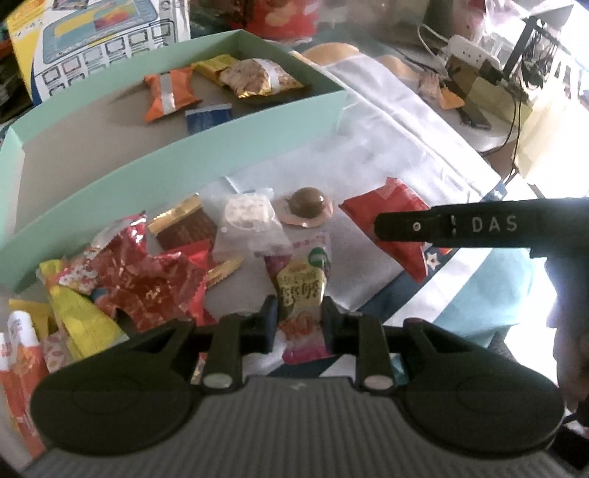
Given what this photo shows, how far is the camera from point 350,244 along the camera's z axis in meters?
0.21

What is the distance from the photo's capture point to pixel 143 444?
34mm

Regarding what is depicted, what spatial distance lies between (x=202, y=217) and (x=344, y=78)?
12.41 inches

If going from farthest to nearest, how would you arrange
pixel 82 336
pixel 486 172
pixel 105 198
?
pixel 486 172, pixel 105 198, pixel 82 336

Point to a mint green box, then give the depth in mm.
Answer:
(191,154), 195 mm

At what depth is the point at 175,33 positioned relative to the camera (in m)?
0.34

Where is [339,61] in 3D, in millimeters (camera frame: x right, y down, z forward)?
(73, -294, 392)

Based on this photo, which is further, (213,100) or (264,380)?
(213,100)

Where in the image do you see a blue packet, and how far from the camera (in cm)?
[207,117], 25.9 cm

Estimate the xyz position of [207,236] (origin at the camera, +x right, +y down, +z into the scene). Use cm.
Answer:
(-6.7, 0.1, 19.8)

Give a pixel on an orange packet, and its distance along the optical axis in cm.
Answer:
[170,93], 26.5 cm

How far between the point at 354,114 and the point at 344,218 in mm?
162

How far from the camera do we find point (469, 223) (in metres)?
0.10

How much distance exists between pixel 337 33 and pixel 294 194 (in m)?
0.49

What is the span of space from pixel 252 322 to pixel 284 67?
12.26 inches

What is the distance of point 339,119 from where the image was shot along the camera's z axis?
272mm

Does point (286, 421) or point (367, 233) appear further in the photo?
point (367, 233)

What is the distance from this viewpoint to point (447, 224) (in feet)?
0.35

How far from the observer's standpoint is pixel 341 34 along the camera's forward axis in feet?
1.57

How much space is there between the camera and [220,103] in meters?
0.29

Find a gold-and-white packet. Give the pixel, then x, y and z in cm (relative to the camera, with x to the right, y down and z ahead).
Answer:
[257,79], at (-4.2, -16.6, 25.5)

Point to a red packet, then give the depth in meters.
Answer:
(399, 196), 0.181 meters

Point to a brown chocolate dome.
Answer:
(307, 204)
